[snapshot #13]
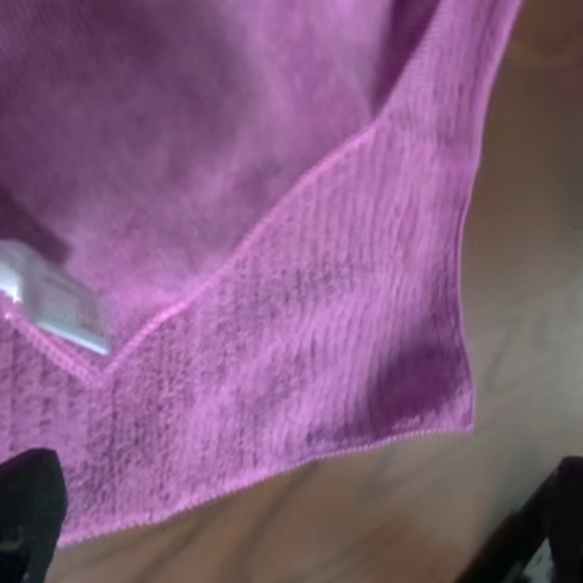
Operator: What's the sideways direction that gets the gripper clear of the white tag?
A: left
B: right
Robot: B
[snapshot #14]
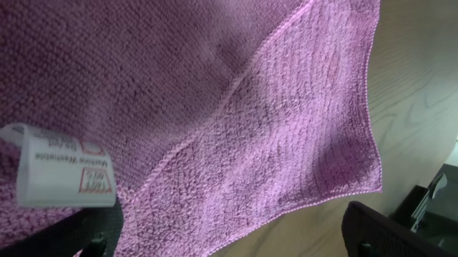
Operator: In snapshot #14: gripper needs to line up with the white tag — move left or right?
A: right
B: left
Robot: B
